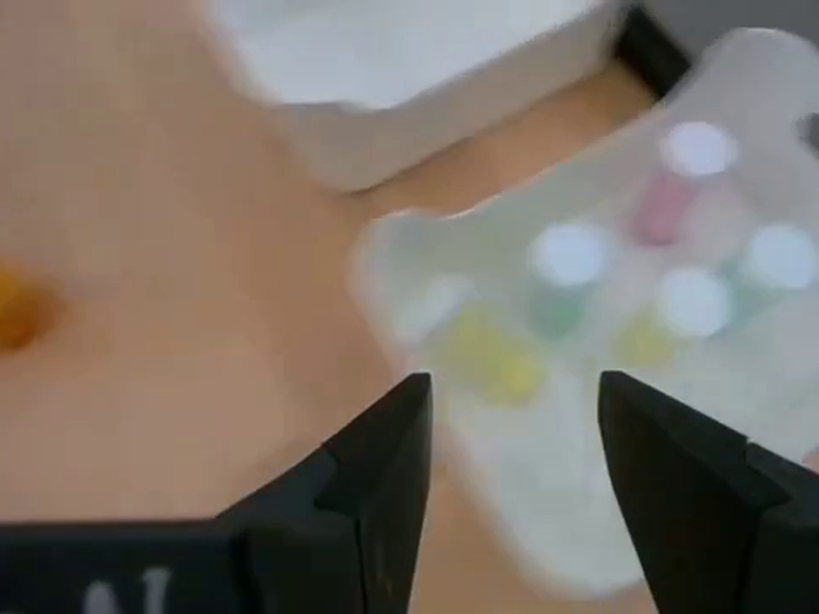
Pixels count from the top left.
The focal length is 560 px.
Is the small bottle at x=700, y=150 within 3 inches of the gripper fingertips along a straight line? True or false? false
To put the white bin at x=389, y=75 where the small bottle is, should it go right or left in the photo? right
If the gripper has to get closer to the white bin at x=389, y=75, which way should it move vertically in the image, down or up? up
